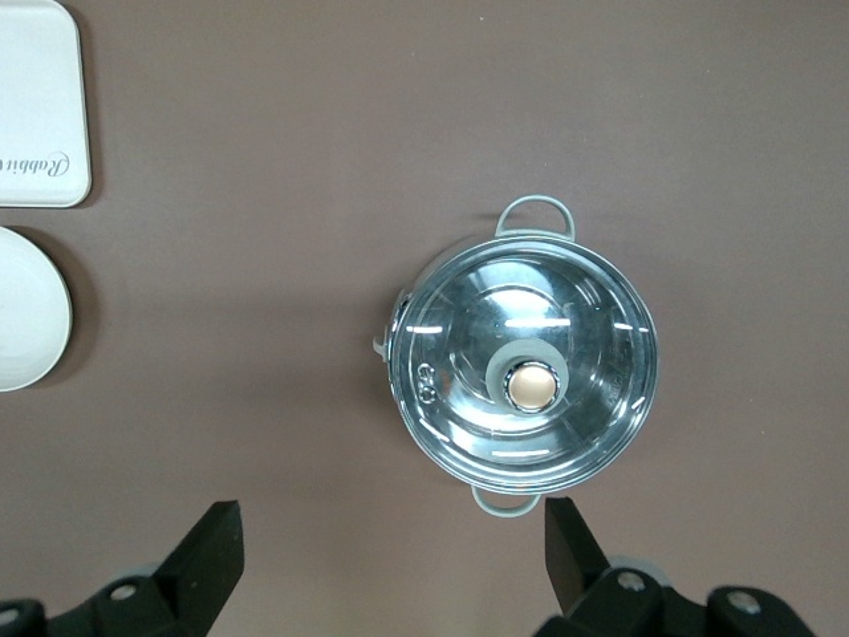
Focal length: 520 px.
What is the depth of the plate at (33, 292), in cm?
62.4
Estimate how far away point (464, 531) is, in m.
0.636
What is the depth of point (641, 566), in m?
0.631
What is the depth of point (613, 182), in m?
0.564
